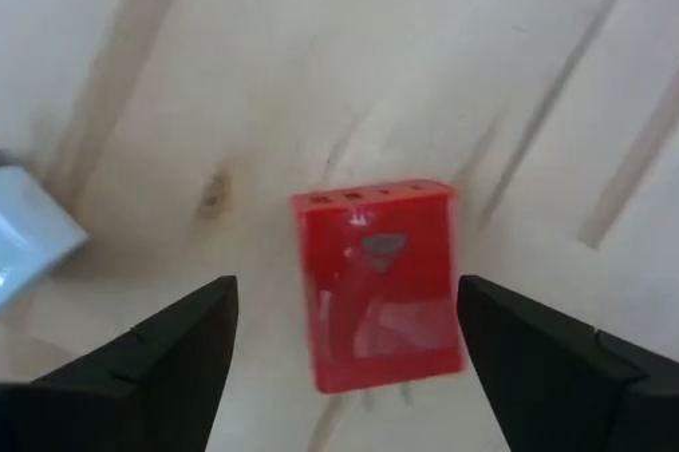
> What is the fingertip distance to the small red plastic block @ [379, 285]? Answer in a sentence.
Distance is 9mm.
